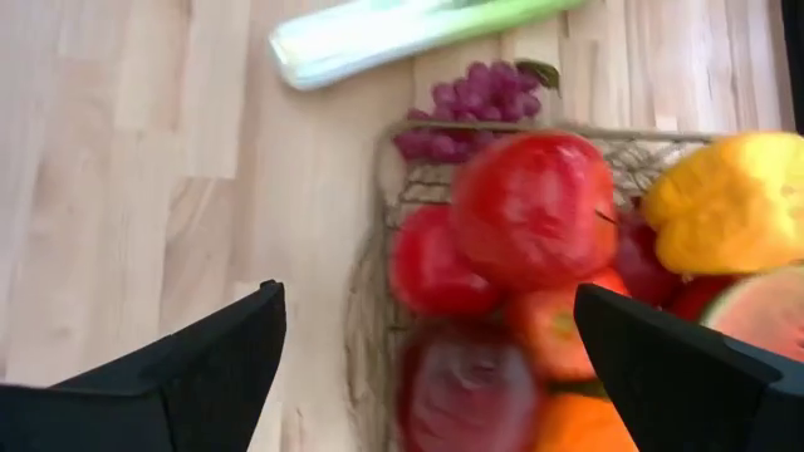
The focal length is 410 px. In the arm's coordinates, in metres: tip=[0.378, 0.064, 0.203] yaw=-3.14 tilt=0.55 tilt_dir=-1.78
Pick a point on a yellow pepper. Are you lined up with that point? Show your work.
Yellow pepper: at (724, 201)
Where the gripper would land: (378, 302)
Offset right in the picture ≈ 0.167 m
Offset up in the picture ≈ 0.052 m
Picture right, in the arm's axes = (cos(yaw), sin(yaw)) = (cos(-3.14), sin(-3.14)) = (-1.000, -0.002)
Picture up, in the arm's axes = (-sin(yaw), cos(yaw)) = (0.002, -1.000)
Move = offset right · picture right + offset up · picture up = 0.167 · (-1.000, -0.002) + 0.052 · (0.002, -1.000) = (-0.167, -0.052) m
Goal = tip + move = (0.378, 0.064) + (-0.167, -0.052) = (0.211, 0.012) m
Distance to move = √((-0.167)² + (-0.052)²) = 0.175 m
Lined up (within 0.02 m)? 0.175 ≥ 0.02, so no
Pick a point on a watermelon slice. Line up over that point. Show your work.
Watermelon slice: at (755, 313)
Where the gripper would land: (378, 302)
Offset right in the picture ≈ 0.181 m
Offset up in the picture ≈ -0.005 m
Picture right, in the arm's axes = (cos(yaw), sin(yaw)) = (cos(-3.14), sin(-3.14)) = (-1.000, -0.002)
Picture up, in the arm's axes = (-sin(yaw), cos(yaw)) = (0.002, -1.000)
Move = offset right · picture right + offset up · picture up = 0.181 · (-1.000, -0.002) + (-0.005) · (0.002, -1.000) = (-0.181, 0.005) m
Goal = tip + move = (0.378, 0.064) + (-0.181, 0.005) = (0.197, 0.069) m
Distance to move = √((-0.181)² + 0.005²) = 0.181 m
Lined up before the move (within 0.02 m)? 0.181 ≥ 0.02, so no
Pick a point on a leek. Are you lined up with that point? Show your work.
Leek: at (358, 35)
Where the gripper would land: (378, 302)
Offset right in the picture ≈ -0.021 m
Offset up in the picture ≈ 0.195 m
Picture right, in the arm's axes = (cos(yaw), sin(yaw)) = (cos(-3.14), sin(-3.14)) = (-1.000, -0.002)
Picture up, in the arm's axes = (-sin(yaw), cos(yaw)) = (0.002, -1.000)
Move = offset right · picture right + offset up · picture up = -0.021 · (-1.000, -0.002) + 0.195 · (0.002, -1.000) = (0.021, -0.195) m
Goal = tip + move = (0.378, 0.064) + (0.021, -0.195) = (0.399, -0.131) m
Distance to move = √(0.021² + (-0.195)²) = 0.196 m
Lined up (within 0.02 m)? 0.196 ≥ 0.02, so no
